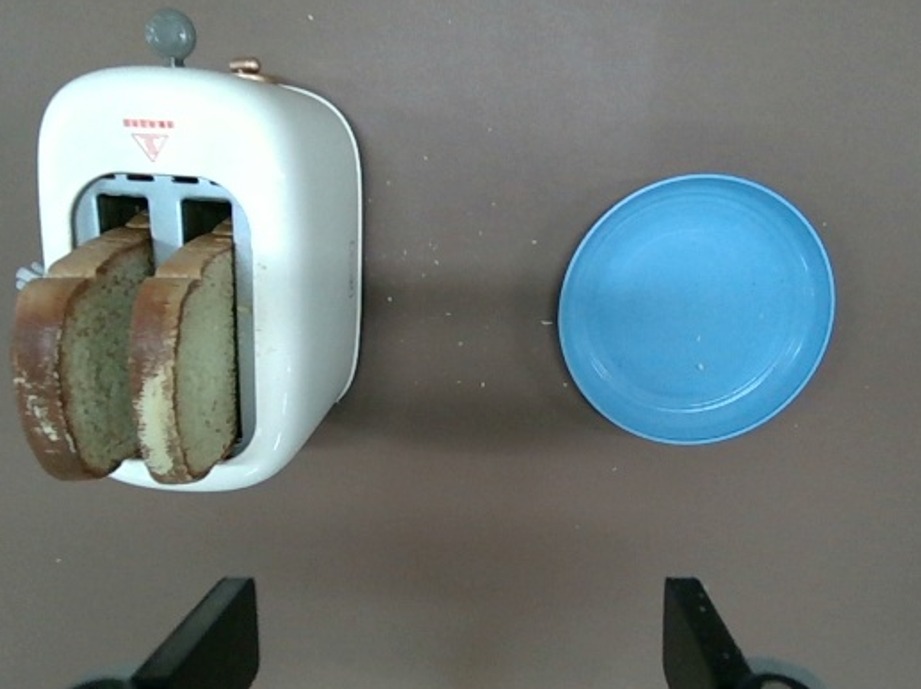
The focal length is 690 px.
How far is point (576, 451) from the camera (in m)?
0.545
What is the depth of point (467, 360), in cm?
52.6
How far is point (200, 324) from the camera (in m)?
0.312
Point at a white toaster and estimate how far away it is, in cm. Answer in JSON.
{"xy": [193, 146], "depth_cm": 32.8}
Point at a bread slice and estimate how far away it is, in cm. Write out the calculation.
Pixel: (70, 314)
Endpoints: (68, 478), (87, 242)
Apparent span = √((87 - 68)² + (478 - 242)²) = 237 px
Physical span ≈ 10.7 cm
Distance = focal length × physical span / apparent span = 690 × 10.7 / 237 = 31.2 cm
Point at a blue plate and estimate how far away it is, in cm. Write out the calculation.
Pixel: (697, 298)
Endpoints: (560, 308), (832, 308)
Apparent span = 832 - 560 = 272 px
Physical span ≈ 19.7 cm
Distance = focal length × physical span / apparent span = 690 × 19.7 / 272 = 50.0 cm
